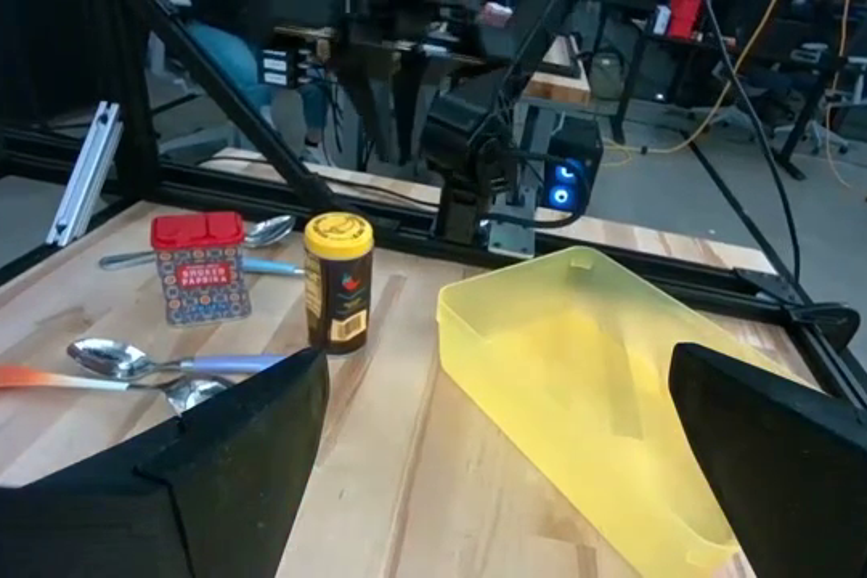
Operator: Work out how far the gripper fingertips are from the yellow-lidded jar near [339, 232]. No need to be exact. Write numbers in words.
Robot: Twenty-nine centimetres.
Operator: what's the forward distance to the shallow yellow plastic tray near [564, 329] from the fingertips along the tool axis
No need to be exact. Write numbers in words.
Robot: Thirty-six centimetres.
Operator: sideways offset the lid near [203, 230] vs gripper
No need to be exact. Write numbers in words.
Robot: Left: twenty-one centimetres.
